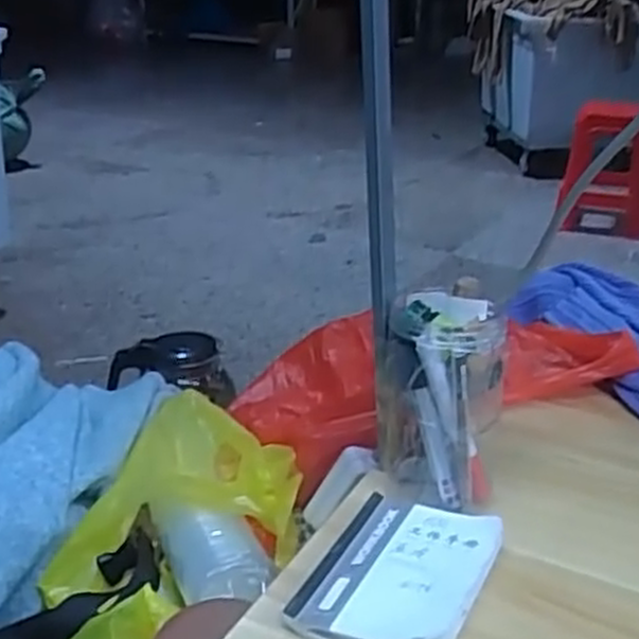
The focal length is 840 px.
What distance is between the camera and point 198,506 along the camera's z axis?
671 millimetres

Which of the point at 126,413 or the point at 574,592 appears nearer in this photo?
the point at 574,592

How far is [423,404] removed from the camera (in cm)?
58.5

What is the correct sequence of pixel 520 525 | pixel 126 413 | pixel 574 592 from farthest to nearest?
pixel 126 413
pixel 520 525
pixel 574 592

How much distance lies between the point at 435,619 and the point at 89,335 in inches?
82.69

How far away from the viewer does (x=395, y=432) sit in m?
0.62

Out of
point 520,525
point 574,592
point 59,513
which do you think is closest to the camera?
point 574,592

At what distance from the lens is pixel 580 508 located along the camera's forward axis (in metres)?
0.62

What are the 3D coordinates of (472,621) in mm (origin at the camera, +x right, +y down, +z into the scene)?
(95, 188, 523)

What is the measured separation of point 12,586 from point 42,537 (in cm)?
4.5

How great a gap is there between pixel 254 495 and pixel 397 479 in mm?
113

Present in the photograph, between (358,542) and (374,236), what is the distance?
0.21m

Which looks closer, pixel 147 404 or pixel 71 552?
pixel 71 552

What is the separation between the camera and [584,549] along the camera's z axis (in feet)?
1.91

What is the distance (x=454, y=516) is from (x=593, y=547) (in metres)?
0.10

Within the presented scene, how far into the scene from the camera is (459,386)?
573 mm

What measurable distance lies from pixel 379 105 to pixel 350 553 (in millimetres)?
302

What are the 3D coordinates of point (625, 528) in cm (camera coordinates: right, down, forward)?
(22.0, 15.0, 60.4)

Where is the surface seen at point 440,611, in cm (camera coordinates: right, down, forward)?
(7.2, 17.5, 50.4)

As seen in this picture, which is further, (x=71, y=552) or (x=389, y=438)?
(x=71, y=552)

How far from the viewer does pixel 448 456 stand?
591mm

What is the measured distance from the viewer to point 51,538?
2.250ft

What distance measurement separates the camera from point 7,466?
703mm
